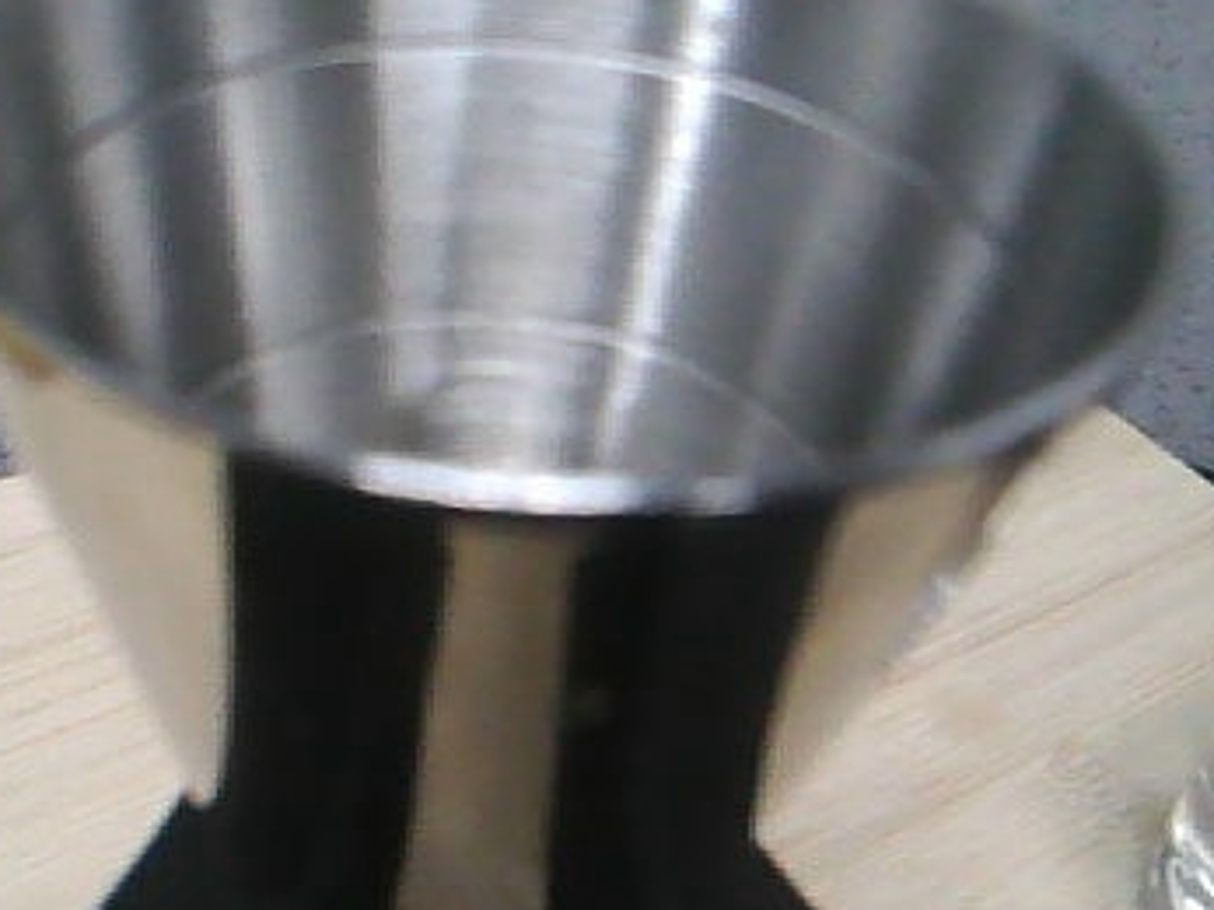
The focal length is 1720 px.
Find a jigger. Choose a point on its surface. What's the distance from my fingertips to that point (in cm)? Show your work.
Where the fingertips would meet: at (451, 829), depth ≈ 11.6 cm
Jigger: at (530, 295), depth ≈ 10.2 cm
Forward = object depth − fingertip depth = 10.2 − 11.6 = -1.4 cm
Right of the fingertips ≈ 0.5 cm
Down from the fingertips ≈ -3.6 cm
Distance = √(forward² + right² + down²) = √((-1.4)² + 0.5² + (-3.6)²) = 3.9 cm
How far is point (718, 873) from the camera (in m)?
0.073
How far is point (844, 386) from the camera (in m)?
0.094
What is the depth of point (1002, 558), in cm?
27.5
